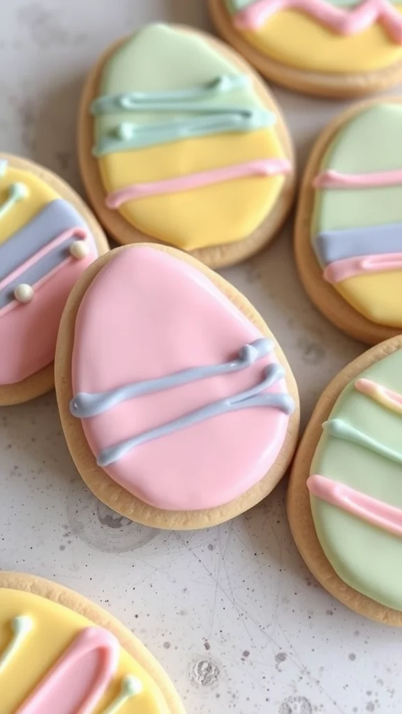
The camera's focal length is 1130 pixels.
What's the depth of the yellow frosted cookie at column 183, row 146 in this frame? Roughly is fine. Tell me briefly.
Around 328 millimetres.
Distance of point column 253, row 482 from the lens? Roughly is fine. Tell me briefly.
Roughly 301 millimetres from the viewpoint.
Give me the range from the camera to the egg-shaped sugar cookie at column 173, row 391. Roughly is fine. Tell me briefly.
Around 299 millimetres.
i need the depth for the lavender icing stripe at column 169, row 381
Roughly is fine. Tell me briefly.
It's roughly 299 millimetres from the lens.
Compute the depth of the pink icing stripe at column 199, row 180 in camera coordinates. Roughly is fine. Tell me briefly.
That's 325 millimetres.
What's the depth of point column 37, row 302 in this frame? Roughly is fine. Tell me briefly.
About 314 millimetres.
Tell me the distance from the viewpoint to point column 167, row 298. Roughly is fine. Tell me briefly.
It's 303 millimetres away.
